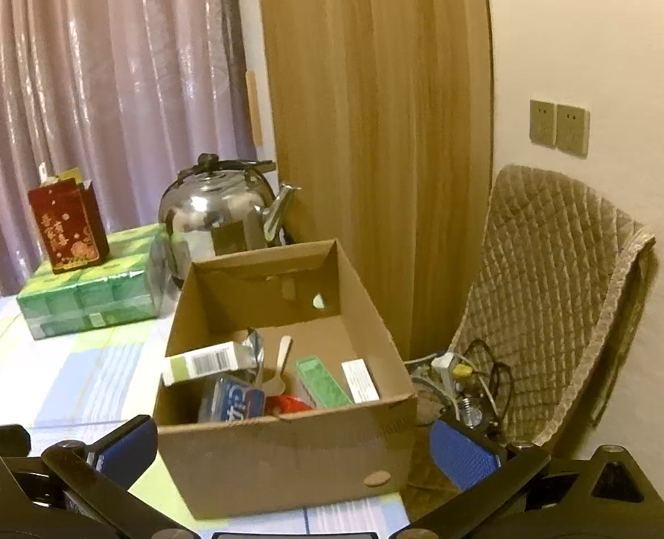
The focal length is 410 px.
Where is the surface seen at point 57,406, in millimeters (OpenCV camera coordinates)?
(-387, 185, 475)

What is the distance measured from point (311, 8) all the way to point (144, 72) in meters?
0.972

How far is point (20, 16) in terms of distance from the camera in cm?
105.6

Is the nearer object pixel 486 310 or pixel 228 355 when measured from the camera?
pixel 228 355

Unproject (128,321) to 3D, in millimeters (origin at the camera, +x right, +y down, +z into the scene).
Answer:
(-350, 84, 659)

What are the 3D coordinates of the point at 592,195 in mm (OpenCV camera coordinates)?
(420, -131, 576)

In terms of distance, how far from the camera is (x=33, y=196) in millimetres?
575

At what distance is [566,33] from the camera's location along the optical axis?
578 mm

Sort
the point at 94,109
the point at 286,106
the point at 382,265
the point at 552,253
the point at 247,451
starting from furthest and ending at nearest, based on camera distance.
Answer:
the point at 94,109 > the point at 382,265 > the point at 286,106 > the point at 552,253 > the point at 247,451

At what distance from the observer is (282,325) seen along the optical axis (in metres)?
0.632

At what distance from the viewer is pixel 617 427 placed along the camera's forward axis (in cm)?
58.2

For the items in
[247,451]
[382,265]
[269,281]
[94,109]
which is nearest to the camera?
[247,451]

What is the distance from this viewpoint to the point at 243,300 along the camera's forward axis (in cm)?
60.2

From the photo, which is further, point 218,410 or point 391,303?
point 391,303

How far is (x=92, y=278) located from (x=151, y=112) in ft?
3.492

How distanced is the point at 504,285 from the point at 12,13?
192.4 centimetres

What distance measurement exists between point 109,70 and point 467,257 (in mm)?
1444

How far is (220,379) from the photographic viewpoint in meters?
0.345

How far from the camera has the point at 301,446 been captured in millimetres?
305

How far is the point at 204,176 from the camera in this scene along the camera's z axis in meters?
0.729

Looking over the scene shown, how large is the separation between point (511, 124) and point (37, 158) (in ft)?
5.303

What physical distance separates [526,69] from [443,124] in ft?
0.758

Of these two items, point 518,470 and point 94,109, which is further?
point 94,109
